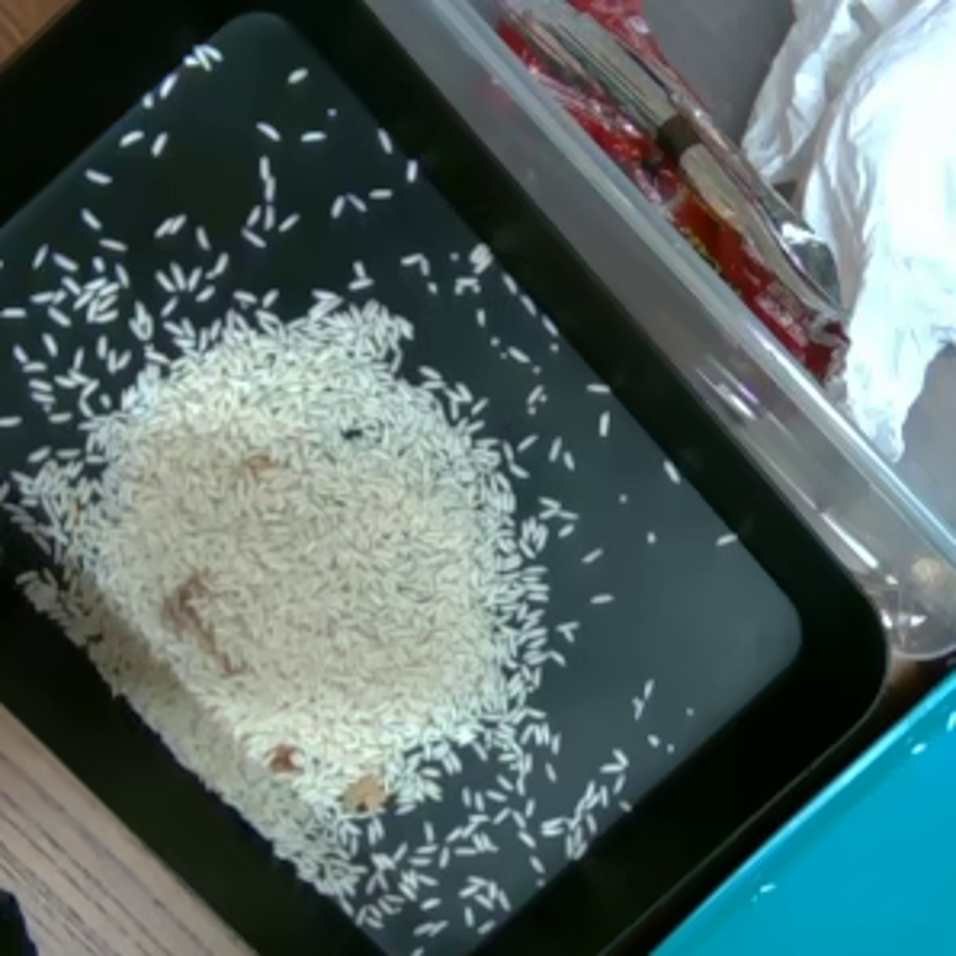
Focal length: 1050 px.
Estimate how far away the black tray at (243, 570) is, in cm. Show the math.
Real size ≈ 20.4 cm
Endpoints: (47, 741), (588, 273)
Size in pixels = √((588 − 47)² + (741 − 273)²) = 715 px
Distance from the camera = focal length × real size / size in pixels = 1050 × 20.4 / 715 = 30.0 cm
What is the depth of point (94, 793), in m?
0.289
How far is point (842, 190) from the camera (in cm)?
27.6
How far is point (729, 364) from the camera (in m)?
0.301
